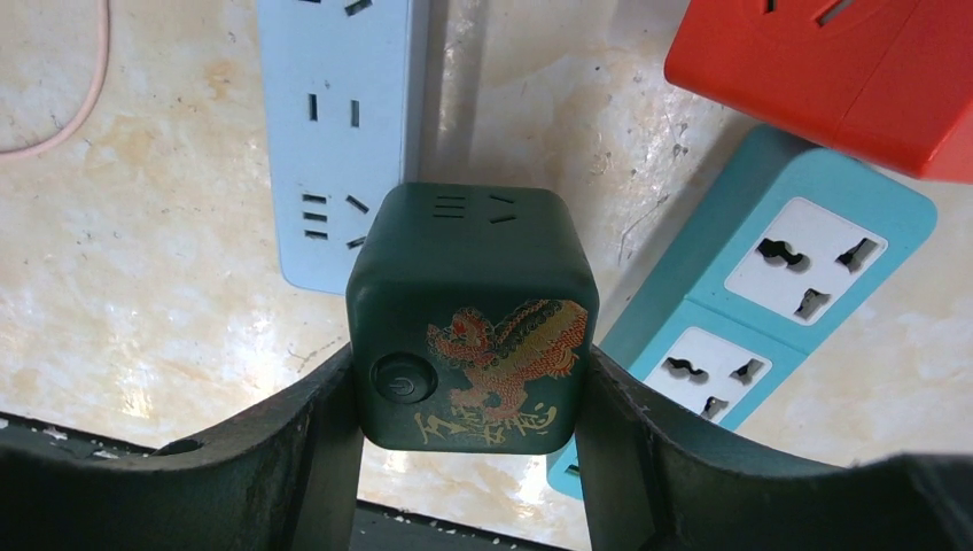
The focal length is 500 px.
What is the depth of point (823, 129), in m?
0.094
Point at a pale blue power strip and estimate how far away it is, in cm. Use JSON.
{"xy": [792, 188], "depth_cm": 13.7}
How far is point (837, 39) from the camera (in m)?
0.091
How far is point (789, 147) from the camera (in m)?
0.139
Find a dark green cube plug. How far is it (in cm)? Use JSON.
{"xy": [474, 293], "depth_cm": 10.4}
